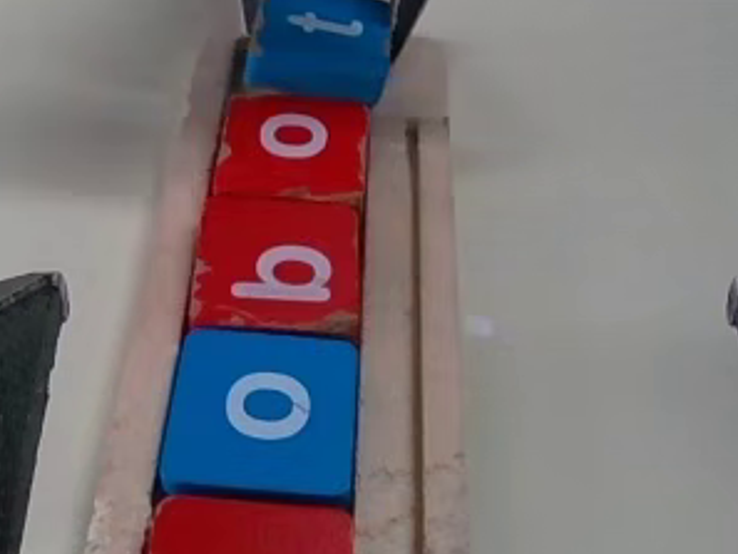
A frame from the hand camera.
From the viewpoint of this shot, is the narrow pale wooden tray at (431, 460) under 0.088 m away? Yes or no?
no

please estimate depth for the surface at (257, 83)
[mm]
215 mm

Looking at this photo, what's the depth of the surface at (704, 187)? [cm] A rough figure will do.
22 cm

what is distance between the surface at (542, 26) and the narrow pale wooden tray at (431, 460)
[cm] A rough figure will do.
14 cm

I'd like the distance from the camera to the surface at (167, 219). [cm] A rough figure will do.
20 cm

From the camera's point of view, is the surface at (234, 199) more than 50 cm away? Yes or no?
no

